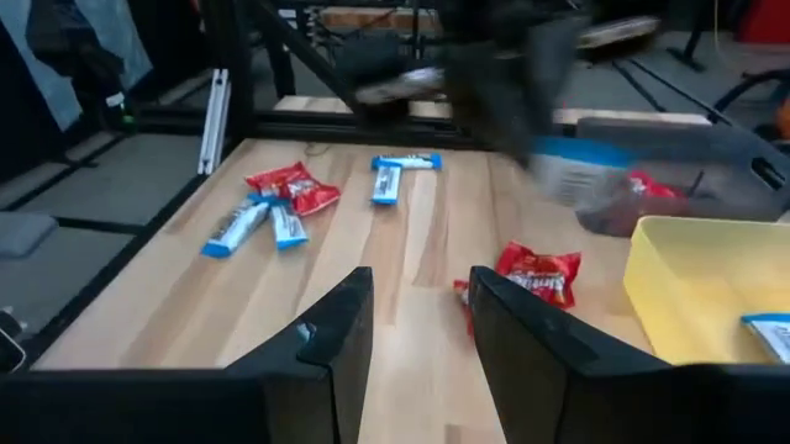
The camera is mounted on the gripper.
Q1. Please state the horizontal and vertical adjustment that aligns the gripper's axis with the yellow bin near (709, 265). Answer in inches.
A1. right by 11.3, down by 4.5

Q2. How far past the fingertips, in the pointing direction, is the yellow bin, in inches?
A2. 9.4

